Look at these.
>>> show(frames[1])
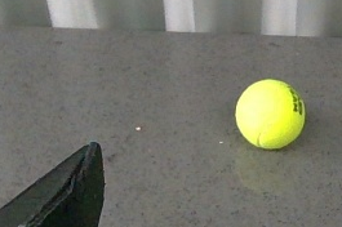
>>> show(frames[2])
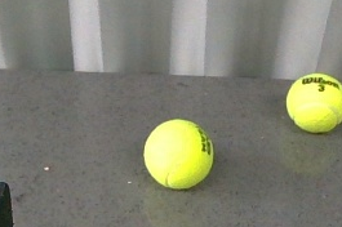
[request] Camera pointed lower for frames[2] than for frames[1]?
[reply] no
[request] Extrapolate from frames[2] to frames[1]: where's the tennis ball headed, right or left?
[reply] right
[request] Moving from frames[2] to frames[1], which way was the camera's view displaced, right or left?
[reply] left
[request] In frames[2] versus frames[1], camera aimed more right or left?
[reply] right
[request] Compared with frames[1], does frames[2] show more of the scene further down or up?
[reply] up
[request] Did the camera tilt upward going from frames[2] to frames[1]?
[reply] no
